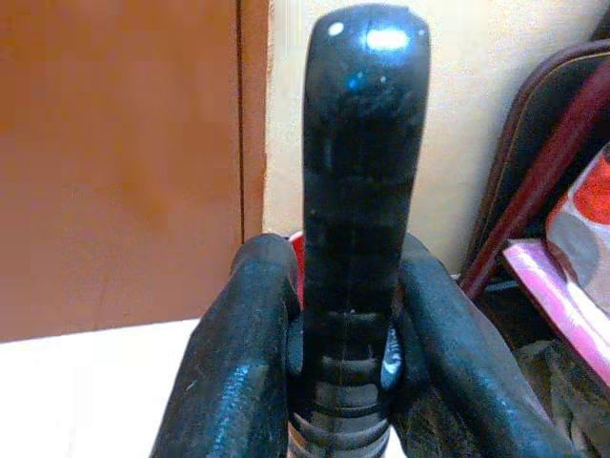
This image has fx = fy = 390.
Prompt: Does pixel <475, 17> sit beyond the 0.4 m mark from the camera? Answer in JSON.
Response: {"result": true}

